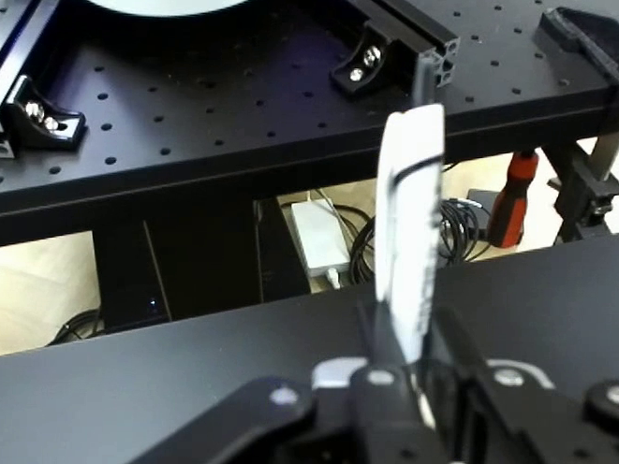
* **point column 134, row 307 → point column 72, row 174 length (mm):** 396
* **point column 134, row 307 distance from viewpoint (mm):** 741
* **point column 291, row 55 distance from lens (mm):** 441
